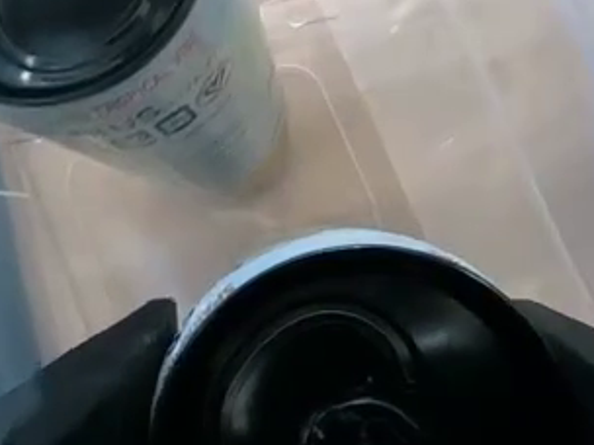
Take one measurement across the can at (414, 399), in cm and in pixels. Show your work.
True span ≈ 5.5 cm
Edge pixels: (155, 399), (567, 399)
Apparent span = 567 - 155 = 412 px
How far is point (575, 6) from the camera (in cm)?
24.9
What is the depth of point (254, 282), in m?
0.08
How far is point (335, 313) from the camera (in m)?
0.08
